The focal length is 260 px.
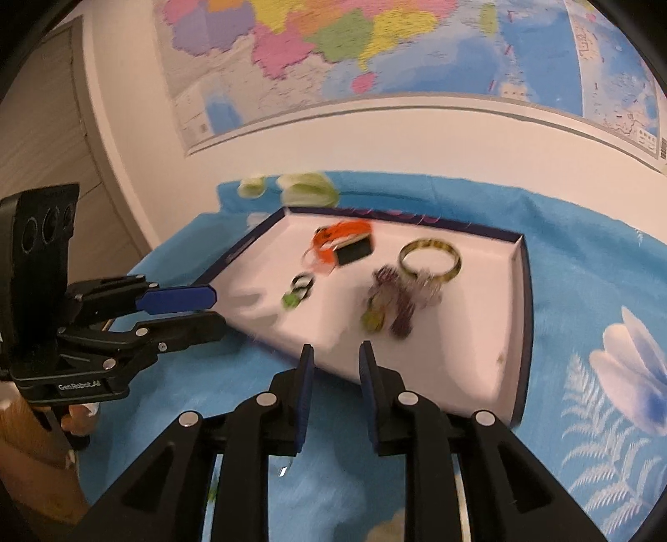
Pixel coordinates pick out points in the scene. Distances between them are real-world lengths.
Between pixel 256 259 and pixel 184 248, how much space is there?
18.9cm

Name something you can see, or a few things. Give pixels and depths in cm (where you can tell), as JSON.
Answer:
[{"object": "green bead", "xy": [291, 301], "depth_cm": 22.7}, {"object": "green pendant", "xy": [373, 320], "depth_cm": 19.0}, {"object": "shallow white tray", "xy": [466, 333], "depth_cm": 17.1}, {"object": "blue floral cloth", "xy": [584, 292]}, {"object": "gold bangle", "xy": [429, 260]}, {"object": "orange bracelet", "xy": [333, 237]}]

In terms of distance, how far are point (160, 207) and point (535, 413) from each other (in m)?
1.182

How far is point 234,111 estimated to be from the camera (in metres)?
0.370

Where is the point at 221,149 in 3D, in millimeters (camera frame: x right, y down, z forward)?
(-247, -302, 456)

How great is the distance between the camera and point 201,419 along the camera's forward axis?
0.064 metres

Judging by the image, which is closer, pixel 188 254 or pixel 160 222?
pixel 188 254

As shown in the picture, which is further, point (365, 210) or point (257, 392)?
point (365, 210)

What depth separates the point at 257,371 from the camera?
0.187 meters

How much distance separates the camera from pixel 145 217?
1.000 m

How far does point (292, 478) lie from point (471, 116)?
0.376m

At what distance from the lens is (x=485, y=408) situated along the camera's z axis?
12.8 cm

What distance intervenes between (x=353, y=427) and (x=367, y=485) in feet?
0.128

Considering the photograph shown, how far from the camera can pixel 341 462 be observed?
126 millimetres

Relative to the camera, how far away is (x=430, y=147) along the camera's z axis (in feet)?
0.890

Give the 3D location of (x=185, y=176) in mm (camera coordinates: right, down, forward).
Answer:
(-431, -323, 593)

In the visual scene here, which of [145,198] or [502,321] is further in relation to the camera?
[145,198]

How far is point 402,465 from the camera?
0.385 ft
